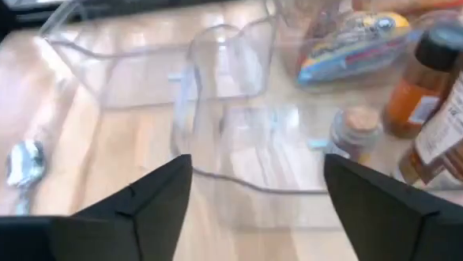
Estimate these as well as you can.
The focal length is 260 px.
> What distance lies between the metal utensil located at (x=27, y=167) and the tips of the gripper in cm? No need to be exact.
27 centimetres
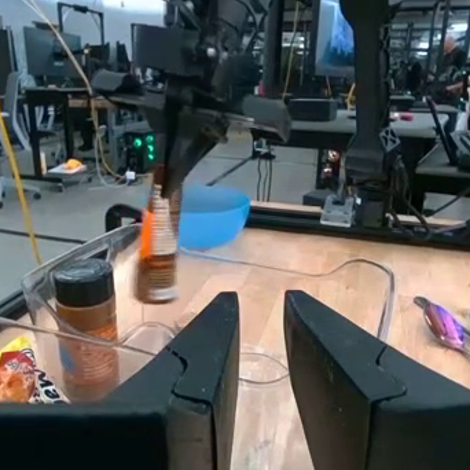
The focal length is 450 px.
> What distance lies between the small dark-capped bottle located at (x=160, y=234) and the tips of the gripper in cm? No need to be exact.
29 centimetres
